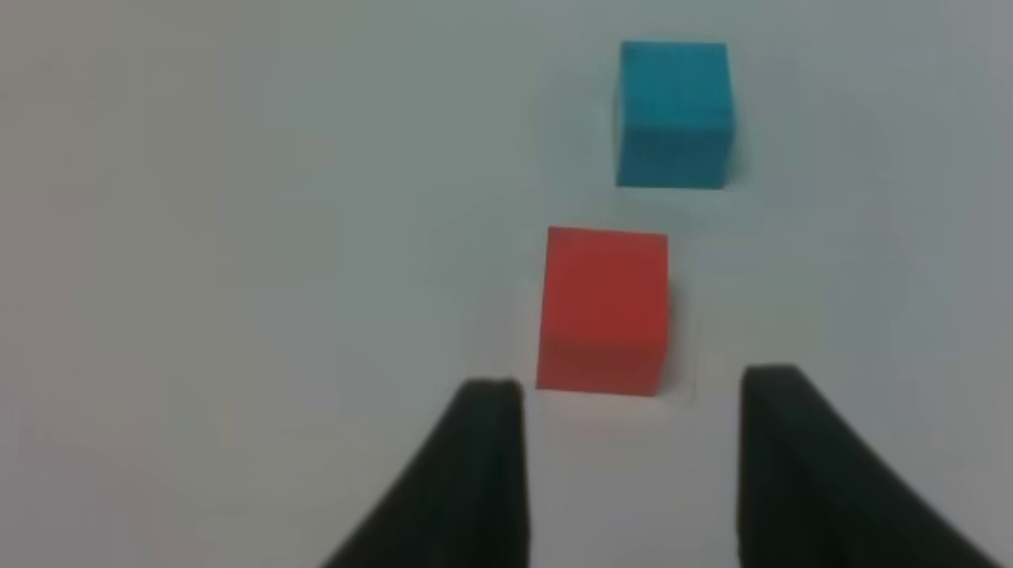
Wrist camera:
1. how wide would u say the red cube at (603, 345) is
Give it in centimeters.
4.0 cm
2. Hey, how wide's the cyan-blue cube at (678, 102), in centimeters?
4.1 cm
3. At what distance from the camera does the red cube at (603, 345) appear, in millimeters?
359 mm
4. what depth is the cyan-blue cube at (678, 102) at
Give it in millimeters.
413 mm
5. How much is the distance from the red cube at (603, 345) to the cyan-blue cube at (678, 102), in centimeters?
9.9 cm
